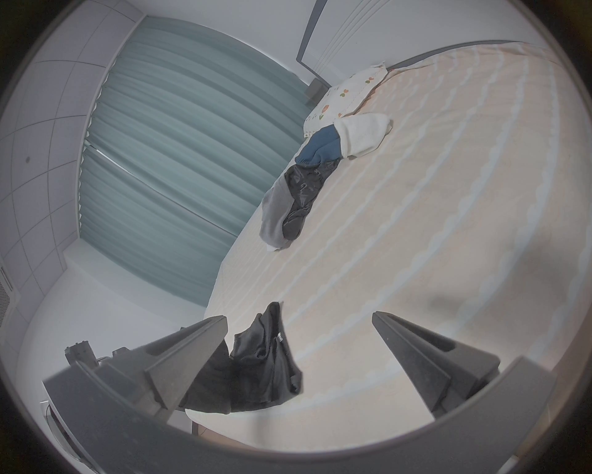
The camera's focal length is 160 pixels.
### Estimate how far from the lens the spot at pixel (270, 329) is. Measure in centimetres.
Around 29.8 centimetres.

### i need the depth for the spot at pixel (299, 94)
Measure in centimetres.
Maybe 119.3 centimetres.

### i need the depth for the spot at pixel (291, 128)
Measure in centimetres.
Somewhere near 134.5 centimetres.

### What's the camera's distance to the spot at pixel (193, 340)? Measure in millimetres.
Depth: 58 millimetres.

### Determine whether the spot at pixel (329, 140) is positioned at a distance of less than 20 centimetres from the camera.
No

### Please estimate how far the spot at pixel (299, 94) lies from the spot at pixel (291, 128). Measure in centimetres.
That's roughly 35.0 centimetres.

